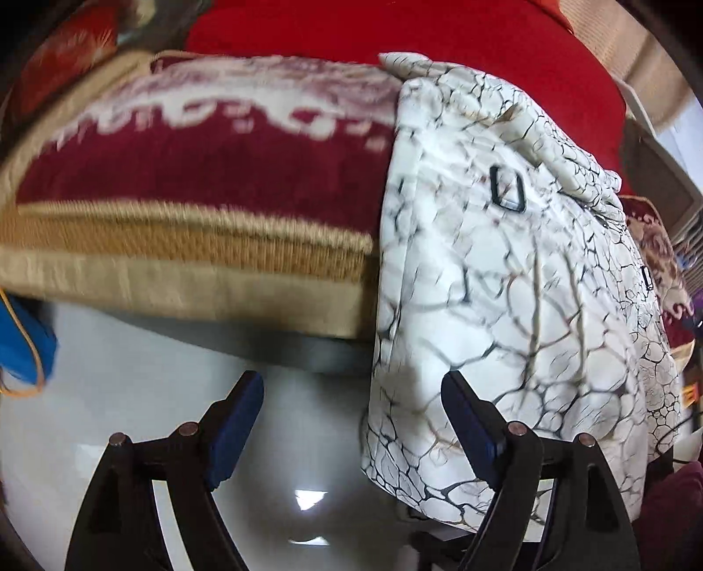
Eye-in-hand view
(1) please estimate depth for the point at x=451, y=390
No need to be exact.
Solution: Close to 97 millimeters.
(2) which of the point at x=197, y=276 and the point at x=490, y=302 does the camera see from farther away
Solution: I think the point at x=197, y=276.
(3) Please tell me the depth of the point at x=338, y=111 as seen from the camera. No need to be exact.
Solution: I'd estimate 176 millimeters.
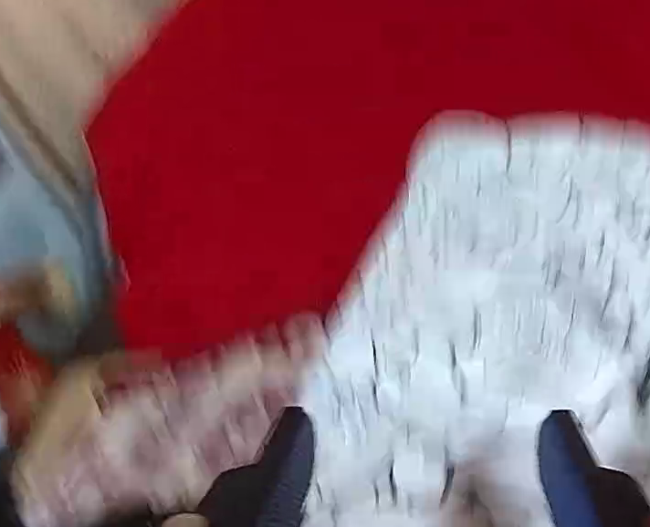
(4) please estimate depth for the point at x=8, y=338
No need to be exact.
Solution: Close to 964 millimeters.
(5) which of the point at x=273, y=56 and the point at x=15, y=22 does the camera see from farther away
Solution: I think the point at x=15, y=22.
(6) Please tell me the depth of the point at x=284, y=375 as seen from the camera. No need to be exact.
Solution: I'd estimate 509 millimeters.
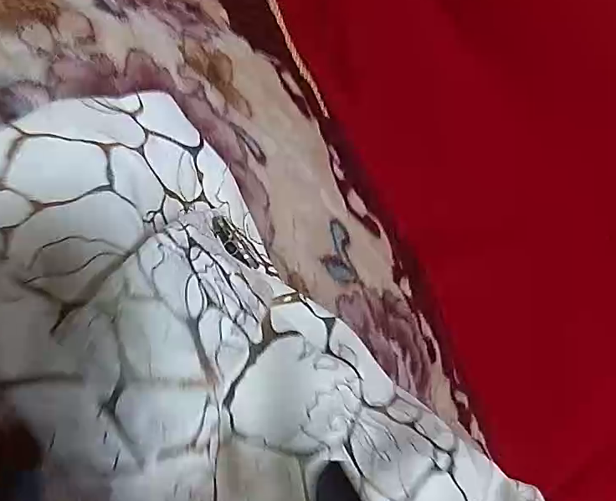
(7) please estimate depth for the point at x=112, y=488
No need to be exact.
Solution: Close to 108 millimeters.
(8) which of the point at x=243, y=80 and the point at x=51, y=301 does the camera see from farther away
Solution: I think the point at x=243, y=80.
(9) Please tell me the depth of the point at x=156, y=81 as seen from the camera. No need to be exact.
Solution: I'd estimate 228 millimeters.
